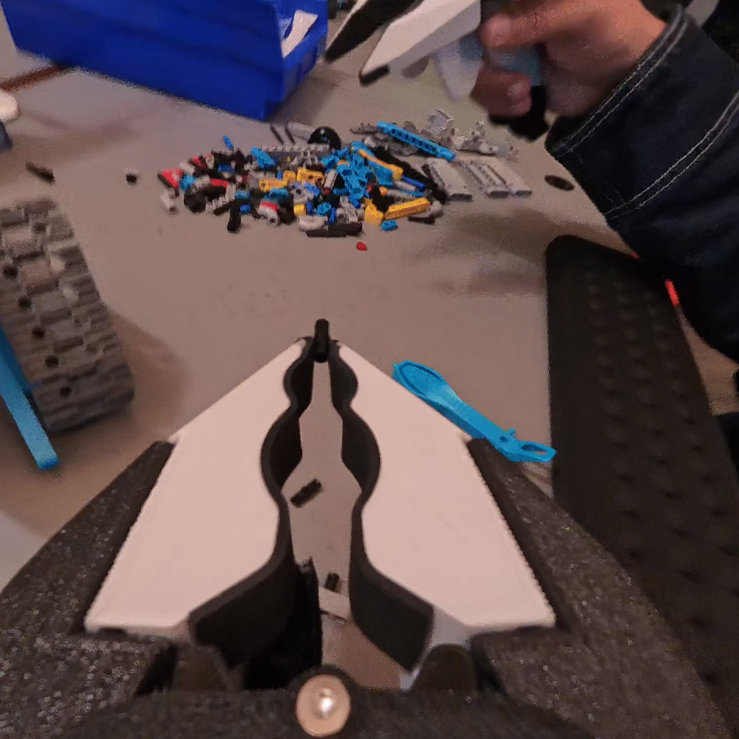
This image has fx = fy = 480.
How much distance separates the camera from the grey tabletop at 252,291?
31.5 centimeters
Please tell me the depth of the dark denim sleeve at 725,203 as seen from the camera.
35.1 centimeters
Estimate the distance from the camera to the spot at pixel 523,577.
7.0 centimeters
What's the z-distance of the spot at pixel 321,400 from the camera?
26.6 centimeters
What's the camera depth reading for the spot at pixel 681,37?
31.7 centimeters
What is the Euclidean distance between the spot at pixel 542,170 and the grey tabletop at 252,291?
43.1 centimeters
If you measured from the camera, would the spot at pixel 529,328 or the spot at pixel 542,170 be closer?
the spot at pixel 529,328
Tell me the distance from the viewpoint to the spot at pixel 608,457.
26.2 centimeters
